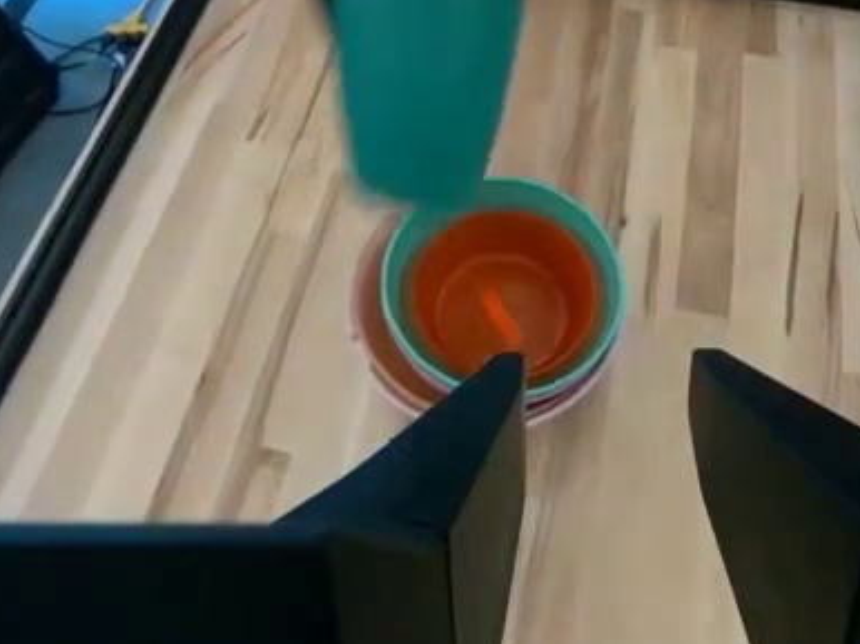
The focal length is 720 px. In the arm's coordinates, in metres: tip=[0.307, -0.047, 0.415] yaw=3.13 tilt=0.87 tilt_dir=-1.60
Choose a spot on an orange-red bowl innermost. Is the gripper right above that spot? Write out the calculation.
Orange-red bowl innermost: pixel (502, 290)
Going straight down, the gripper lands at: (534, 611)
Error right in the image ≈ -0.022 m
Error up in the image ≈ 0.202 m
Image right, in the arm's axes = (cos(yaw), sin(yaw)) = (cos(3.13), sin(3.13)) = (-1.000, 0.012)
Image up, in the arm's axes = (-sin(yaw), cos(yaw)) = (-0.012, -1.000)
Move = error right × image right + error up × image up = -0.022 × (-1.000, 0.012) + 0.202 × (-0.012, -1.000) = (0.020, -0.202) m
New position = tip + move = (0.307, -0.047) + (0.020, -0.202) = (0.327, -0.249) m
Length of the move = √(0.020² + (-0.202)²) = 0.203 m
Lined up (within 0.02 m)? 0.203 ≥ 0.02, so no
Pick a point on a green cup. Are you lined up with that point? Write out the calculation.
Green cup: pixel (419, 56)
Going straight down, the gripper lands at: (534, 611)
Error right in the image ≈ -0.048 m
Error up in the image ≈ 0.162 m
Image right, in the arm's axes = (cos(yaw), sin(yaw)) = (cos(3.13), sin(3.13)) = (-1.000, 0.012)
Image up, in the arm's axes = (-sin(yaw), cos(yaw)) = (-0.012, -1.000)
Move = error right × image right + error up × image up = -0.048 × (-1.000, 0.012) + 0.162 × (-0.012, -1.000) = (0.046, -0.163) m
New position = tip + move = (0.307, -0.047) + (0.046, -0.163) = (0.353, -0.210) m
Length of the move = √(0.046² + (-0.163)²) = 0.169 m
Lined up (within 0.02 m)? 0.169 ≥ 0.02, so no
